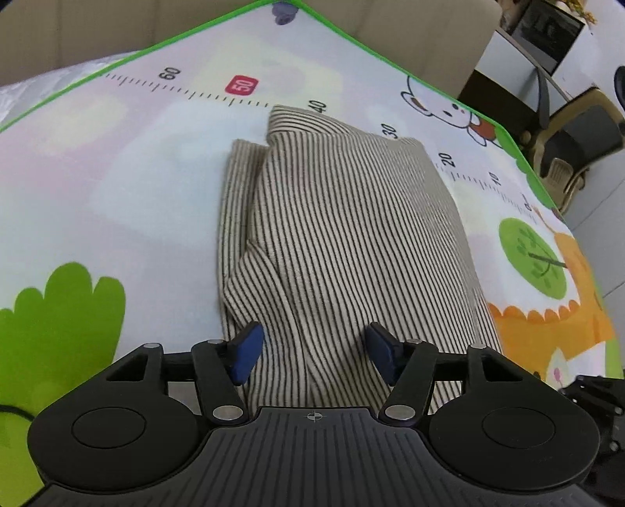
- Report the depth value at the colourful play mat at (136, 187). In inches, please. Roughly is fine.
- 8 in
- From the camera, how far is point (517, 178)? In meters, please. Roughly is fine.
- 0.46 m
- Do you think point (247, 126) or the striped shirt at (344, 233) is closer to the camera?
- The striped shirt at (344, 233)
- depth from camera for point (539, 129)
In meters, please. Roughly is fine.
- 0.66 m
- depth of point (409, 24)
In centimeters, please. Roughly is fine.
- 42 cm
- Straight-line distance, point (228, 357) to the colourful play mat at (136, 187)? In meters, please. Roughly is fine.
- 0.17 m
